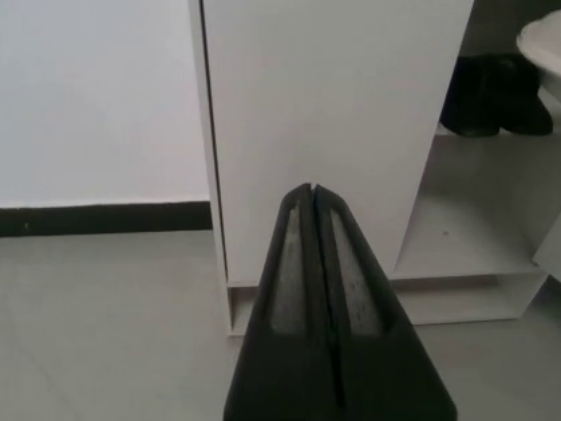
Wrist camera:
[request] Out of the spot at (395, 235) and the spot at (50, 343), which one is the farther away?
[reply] the spot at (50, 343)
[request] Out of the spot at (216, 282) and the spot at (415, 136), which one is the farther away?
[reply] the spot at (216, 282)
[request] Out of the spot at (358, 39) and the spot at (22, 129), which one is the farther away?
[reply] the spot at (22, 129)
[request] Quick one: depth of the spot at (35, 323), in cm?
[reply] 79.9 cm
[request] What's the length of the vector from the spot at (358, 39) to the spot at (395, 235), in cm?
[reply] 30.6 cm
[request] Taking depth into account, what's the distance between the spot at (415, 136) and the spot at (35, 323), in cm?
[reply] 74.0 cm
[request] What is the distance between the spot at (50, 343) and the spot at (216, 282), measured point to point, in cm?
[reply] 31.9 cm
